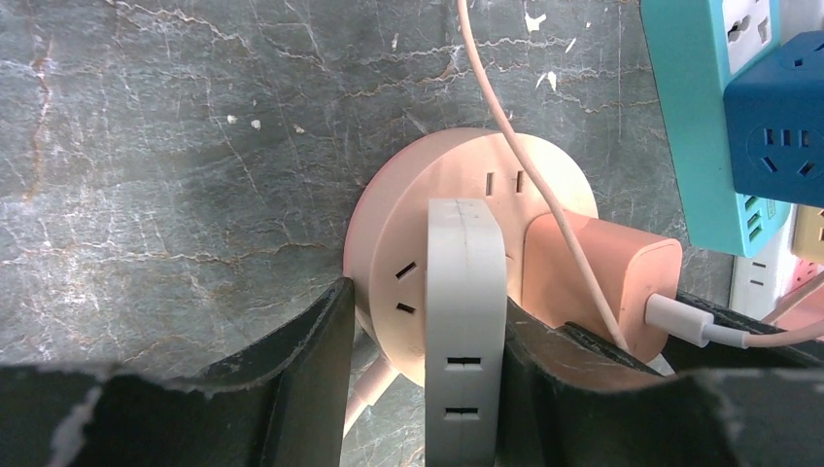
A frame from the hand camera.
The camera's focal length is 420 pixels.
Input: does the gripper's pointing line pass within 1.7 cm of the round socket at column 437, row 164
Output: Nope
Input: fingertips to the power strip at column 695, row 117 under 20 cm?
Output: Yep
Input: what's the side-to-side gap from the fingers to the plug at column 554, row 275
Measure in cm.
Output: 4.8 to the right
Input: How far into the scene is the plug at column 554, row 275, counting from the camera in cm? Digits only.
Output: 14.1
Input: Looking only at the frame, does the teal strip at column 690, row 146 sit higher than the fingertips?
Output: Yep
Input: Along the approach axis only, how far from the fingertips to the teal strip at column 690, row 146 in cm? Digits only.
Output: 9.4
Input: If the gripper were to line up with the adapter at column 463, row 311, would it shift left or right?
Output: right
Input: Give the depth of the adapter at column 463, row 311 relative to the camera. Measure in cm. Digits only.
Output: 8.7
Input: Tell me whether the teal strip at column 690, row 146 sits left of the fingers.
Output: Nope
